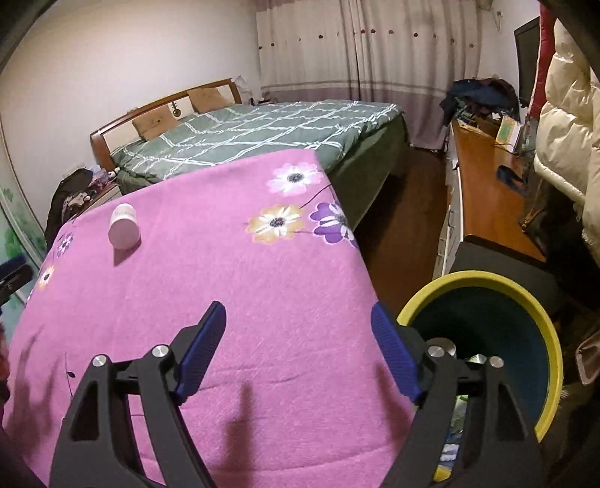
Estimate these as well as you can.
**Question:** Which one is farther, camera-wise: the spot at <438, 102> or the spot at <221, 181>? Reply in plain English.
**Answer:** The spot at <438, 102> is the more distant one.

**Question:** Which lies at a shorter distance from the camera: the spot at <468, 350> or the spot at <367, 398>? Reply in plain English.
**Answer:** It looks like the spot at <367, 398> is nearer.

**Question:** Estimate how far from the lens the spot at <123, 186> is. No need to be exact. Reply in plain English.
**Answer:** 1498 millimeters or so.

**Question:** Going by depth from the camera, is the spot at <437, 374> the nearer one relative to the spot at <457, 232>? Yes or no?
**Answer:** Yes

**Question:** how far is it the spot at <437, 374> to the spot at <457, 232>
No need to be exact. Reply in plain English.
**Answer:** About 617 millimeters apart.

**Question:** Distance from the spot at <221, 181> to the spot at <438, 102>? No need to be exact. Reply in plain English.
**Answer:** 2724 millimeters or so.

